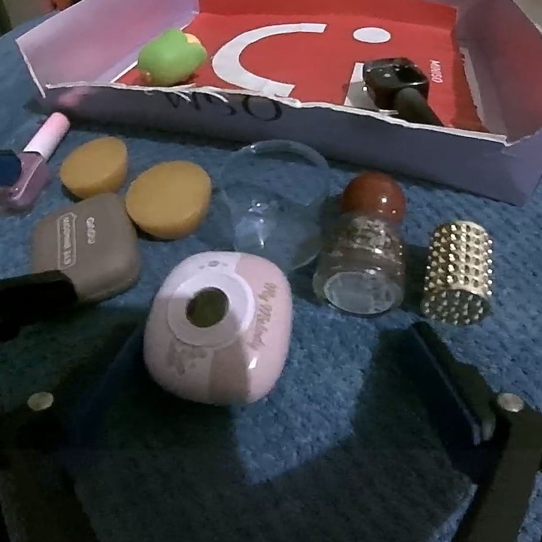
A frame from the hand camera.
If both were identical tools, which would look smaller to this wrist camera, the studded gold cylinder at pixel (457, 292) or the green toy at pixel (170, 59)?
the green toy

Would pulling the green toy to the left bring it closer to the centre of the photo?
no

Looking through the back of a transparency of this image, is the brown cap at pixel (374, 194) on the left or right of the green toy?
left

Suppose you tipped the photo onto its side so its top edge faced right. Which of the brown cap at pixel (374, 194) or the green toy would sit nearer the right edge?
the green toy

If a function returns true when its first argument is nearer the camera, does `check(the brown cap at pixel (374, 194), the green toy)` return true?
yes

